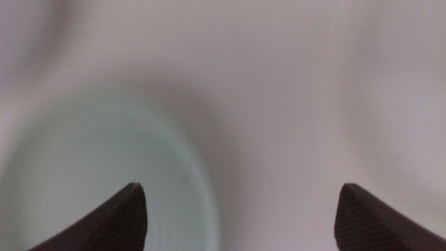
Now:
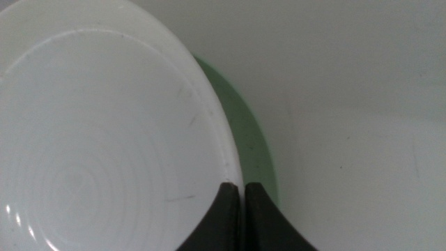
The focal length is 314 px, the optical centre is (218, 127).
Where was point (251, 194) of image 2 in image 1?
on the gripper
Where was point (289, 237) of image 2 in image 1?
on the gripper
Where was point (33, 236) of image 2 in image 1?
out of view
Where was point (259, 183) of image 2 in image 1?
on the gripper
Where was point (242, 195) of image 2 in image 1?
on the gripper
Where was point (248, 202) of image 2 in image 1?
on the gripper
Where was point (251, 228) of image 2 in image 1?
on the gripper
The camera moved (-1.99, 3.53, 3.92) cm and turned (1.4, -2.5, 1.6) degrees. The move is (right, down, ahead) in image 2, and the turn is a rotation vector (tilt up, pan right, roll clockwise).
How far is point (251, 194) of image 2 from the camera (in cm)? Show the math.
Same point in image 1: it moves with the camera, so can't triangulate
Depth ≈ 10.5 cm
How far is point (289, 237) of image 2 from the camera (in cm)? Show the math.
Same point in image 1: it moves with the camera, so can't triangulate
Depth ≈ 8.0 cm
